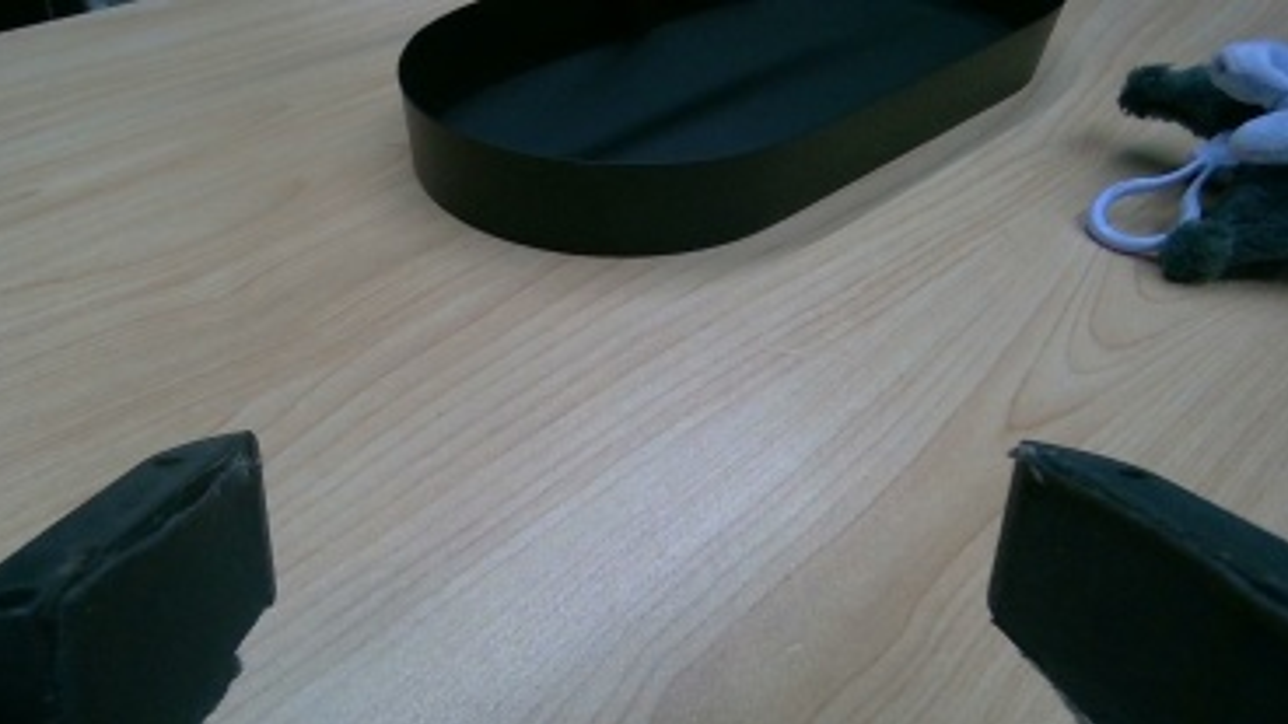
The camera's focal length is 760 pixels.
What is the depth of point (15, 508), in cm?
17.2
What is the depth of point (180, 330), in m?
0.214
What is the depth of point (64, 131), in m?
0.303
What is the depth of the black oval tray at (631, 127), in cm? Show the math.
True span ≈ 19.2 cm
Opposite edges: (411, 127), (946, 127)
Apparent span = 946 - 411 = 535 px
Distance from the camera = focal length · true span / apparent span = 760 · 19.2 / 535 = 27.3 cm
